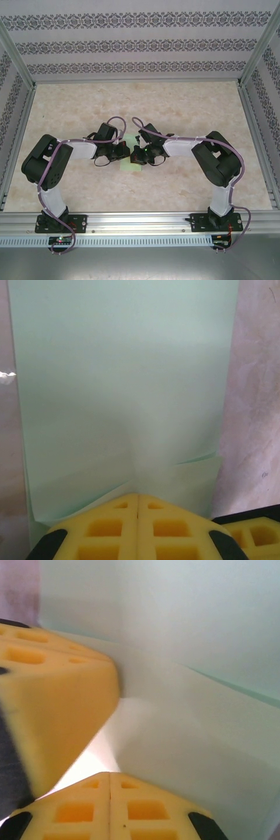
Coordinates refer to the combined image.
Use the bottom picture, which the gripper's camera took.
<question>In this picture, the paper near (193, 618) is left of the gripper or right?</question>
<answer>right</answer>
